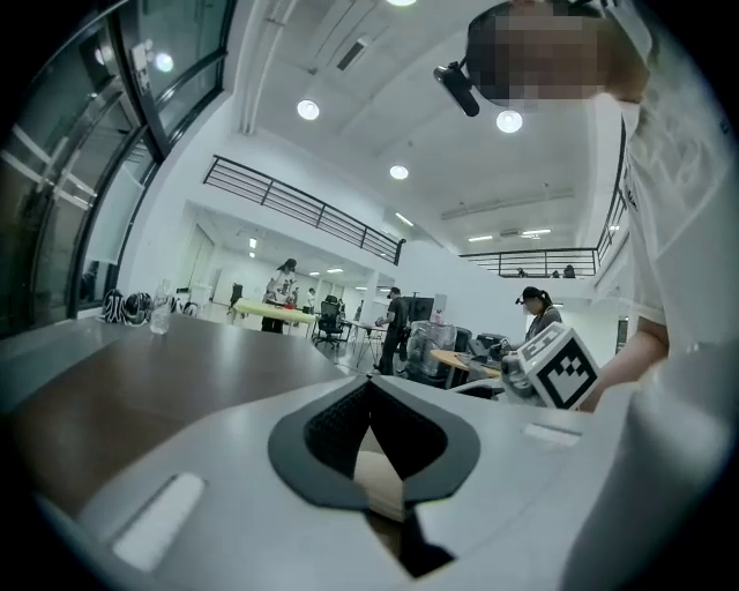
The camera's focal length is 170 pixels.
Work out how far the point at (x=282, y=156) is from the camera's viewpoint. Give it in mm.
3669 mm.

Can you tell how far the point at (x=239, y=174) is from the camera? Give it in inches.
122.3 in.

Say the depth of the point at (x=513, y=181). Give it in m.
4.169 m.

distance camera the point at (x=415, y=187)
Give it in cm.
591.3 cm.

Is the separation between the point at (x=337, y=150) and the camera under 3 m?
No.

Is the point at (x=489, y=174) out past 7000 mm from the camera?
No.

